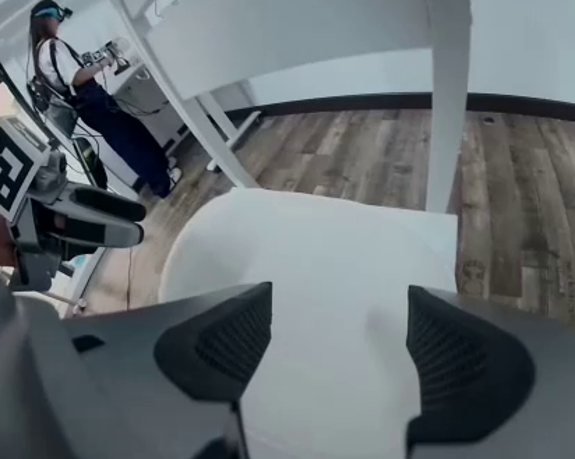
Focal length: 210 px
What's the distance from my viewpoint to the spot at pixel [521, 246]?
A. 42 centimetres
B. 6 centimetres
C. 22 centimetres
D. 12 centimetres
-> A
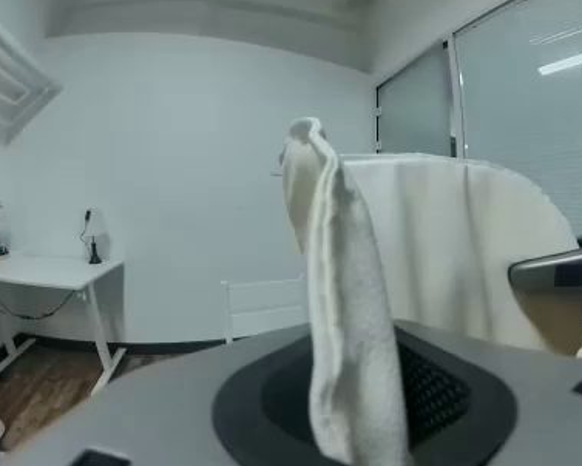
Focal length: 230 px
What's the distance from my viewpoint to the spot at pixel [198, 28]?
A. 165 centimetres
B. 360 centimetres
-> A
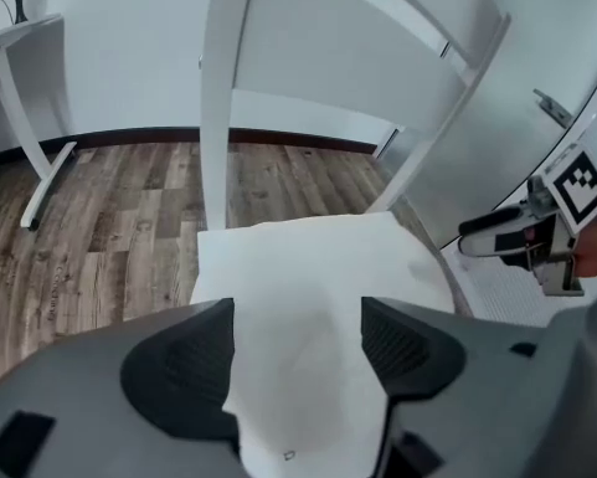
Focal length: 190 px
What's the distance from my viewpoint to the spot at pixel [395, 165]?
A. 234 centimetres
B. 82 centimetres
C. 138 centimetres
D. 48 centimetres
-> C
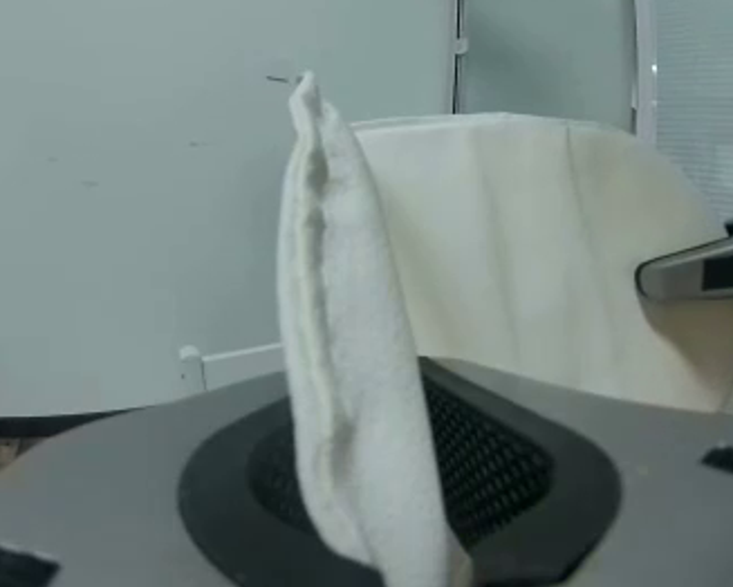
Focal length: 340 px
What's the distance from my viewpoint to the spot at pixel [119, 140]?
A. 13 centimetres
B. 49 centimetres
C. 25 centimetres
D. 96 centimetres
-> D
